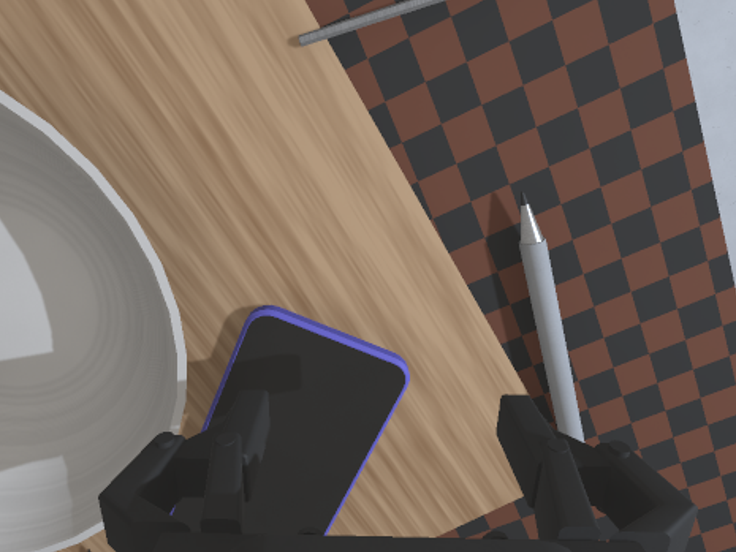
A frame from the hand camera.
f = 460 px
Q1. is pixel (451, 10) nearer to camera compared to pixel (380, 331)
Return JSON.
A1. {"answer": true}

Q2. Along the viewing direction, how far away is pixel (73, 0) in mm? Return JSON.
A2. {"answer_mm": 151}

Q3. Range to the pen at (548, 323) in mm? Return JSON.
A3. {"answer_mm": 186}

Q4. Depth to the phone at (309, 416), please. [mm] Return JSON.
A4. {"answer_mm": 196}

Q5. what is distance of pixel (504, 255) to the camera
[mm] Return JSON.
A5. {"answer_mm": 189}

